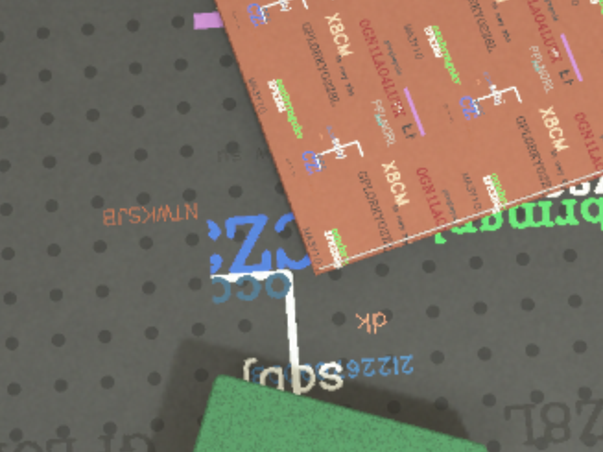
[request] What distance separates the spot at pixel (522, 37) from the camera?
1. 14.4 centimetres 2. 28.3 centimetres 3. 55.8 centimetres 4. 109.8 centimetres
[reply] 4. 109.8 centimetres
[request] How far are the spot at pixel (388, 28) and the spot at pixel (480, 24) from each other?
1. 1.4 centimetres 2. 2.2 centimetres 3. 3.6 centimetres 4. 0.8 centimetres
[reply] 3. 3.6 centimetres
[request] Checking: how far is the spot at pixel (484, 447) from my camera right now?
1. 148.1 centimetres 2. 102.8 centimetres
[reply] 2. 102.8 centimetres
[request] The spot at pixel (480, 24) — depth?
1. 62.5 centimetres 2. 110.0 centimetres
[reply] 2. 110.0 centimetres
[request] What's the camera's distance to the spot at pixel (148, 329)?
1. 67.0 centimetres 2. 107.9 centimetres
[reply] 2. 107.9 centimetres
